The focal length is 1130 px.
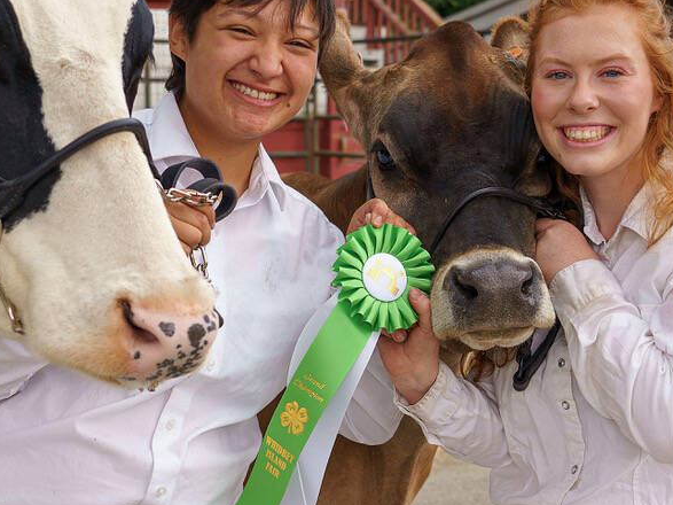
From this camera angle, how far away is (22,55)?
158cm

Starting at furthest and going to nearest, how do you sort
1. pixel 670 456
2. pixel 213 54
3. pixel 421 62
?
1. pixel 421 62
2. pixel 213 54
3. pixel 670 456

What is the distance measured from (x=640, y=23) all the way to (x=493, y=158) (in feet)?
1.39

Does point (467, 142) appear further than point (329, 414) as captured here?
Yes

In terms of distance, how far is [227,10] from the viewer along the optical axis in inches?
83.6

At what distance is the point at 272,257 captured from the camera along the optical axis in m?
2.06

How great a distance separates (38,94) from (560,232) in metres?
0.96

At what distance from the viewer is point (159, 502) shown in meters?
1.77

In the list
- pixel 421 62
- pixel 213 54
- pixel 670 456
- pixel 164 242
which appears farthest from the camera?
pixel 421 62

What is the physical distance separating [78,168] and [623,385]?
0.90 metres

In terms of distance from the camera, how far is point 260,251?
6.73 ft

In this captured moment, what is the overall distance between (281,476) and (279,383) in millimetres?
199

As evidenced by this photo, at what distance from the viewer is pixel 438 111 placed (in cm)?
241

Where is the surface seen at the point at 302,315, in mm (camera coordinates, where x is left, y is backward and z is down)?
(64, -2071, 115)

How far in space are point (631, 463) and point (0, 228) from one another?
1.10 m

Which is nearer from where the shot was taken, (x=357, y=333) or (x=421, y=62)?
(x=357, y=333)

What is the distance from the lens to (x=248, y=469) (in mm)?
2128

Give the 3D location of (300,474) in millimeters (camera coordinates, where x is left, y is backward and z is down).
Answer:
(63, -2000, 394)

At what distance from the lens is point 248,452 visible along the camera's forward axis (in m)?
2.01

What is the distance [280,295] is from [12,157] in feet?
2.06

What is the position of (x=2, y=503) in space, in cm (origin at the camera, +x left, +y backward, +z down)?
(52, -172, 39)

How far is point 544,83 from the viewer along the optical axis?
207 centimetres

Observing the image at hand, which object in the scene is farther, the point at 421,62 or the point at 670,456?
the point at 421,62
